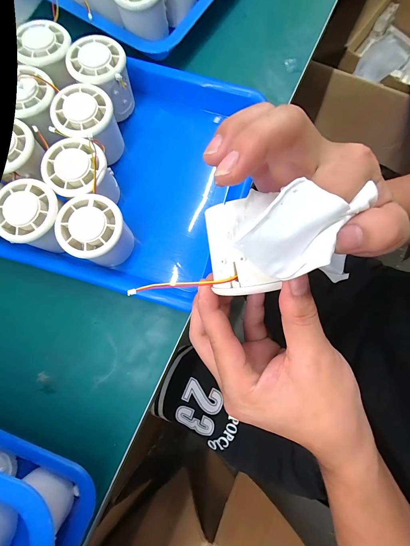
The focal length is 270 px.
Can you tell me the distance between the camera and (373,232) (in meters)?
0.134

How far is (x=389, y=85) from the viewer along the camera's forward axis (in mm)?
703

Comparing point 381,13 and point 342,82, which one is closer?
point 342,82

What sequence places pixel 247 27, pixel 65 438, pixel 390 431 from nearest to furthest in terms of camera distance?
pixel 65 438 < pixel 390 431 < pixel 247 27

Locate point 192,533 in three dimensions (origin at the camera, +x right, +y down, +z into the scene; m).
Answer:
(-0.027, 0.536, 0.548)

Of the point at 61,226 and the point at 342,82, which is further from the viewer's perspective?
the point at 342,82

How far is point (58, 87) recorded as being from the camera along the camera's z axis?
25.8cm

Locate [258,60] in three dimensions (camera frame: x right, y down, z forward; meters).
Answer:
(0.069, -0.272, 0.340)

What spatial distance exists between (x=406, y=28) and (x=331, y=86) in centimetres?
50.7

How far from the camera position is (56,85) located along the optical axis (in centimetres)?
25.8

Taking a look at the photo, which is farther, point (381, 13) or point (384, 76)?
point (381, 13)

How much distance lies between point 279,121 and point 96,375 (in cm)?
26.2

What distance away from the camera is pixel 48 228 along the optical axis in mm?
228

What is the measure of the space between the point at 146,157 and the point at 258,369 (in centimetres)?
26.2

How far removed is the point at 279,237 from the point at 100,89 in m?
0.243

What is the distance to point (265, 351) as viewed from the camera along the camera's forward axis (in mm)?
208

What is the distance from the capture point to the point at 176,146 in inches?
12.43

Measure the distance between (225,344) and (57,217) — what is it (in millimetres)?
179

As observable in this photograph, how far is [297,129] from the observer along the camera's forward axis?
0.421 feet

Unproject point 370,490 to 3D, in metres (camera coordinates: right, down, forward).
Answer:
(0.104, 0.137, 0.168)

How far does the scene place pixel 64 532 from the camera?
22.2cm

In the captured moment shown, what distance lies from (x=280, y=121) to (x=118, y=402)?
26.7 centimetres

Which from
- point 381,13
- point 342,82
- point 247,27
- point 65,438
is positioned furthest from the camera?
point 381,13
